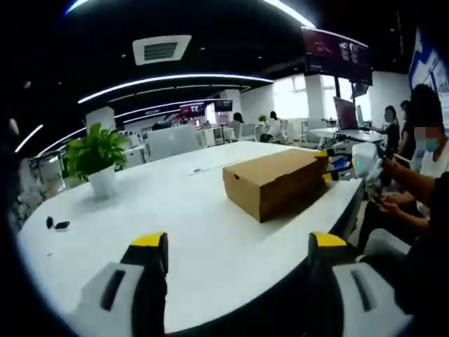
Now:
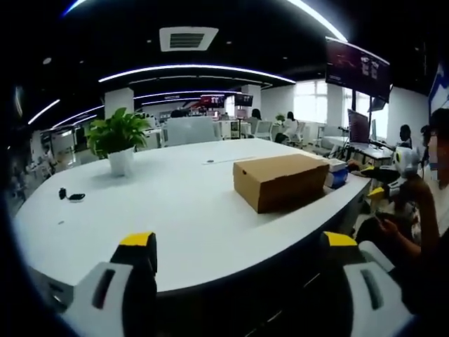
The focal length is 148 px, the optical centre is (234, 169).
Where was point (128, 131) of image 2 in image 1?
[105, 148]
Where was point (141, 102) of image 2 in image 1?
[122, 120]
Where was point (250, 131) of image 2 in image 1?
[233, 136]
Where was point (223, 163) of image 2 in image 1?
[211, 171]
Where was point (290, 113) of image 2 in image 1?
[272, 112]
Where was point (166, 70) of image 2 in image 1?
[143, 84]
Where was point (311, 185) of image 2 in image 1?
[313, 181]
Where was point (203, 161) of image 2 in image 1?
[189, 172]
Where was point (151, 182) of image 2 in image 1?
[135, 202]
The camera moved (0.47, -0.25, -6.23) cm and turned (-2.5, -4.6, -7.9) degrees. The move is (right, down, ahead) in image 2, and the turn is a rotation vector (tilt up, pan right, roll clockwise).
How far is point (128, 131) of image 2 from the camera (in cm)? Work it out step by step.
In image 1: (105, 148)
Lens distortion: too large to triangulate
Depth by eye ≈ 55.6 cm
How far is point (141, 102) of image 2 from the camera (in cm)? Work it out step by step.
In image 1: (122, 120)
Lens distortion: too large to triangulate
Depth by eye ≈ 463.4 cm
